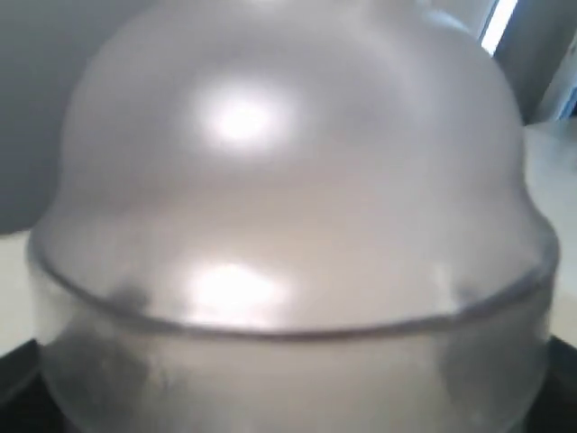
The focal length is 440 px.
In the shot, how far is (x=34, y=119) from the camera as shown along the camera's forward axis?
0.769 meters

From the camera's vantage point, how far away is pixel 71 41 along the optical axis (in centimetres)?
75.8

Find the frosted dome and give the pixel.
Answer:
(288,180)

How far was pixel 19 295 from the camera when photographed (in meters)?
0.460

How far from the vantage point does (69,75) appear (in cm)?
77.3

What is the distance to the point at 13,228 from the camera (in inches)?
32.27
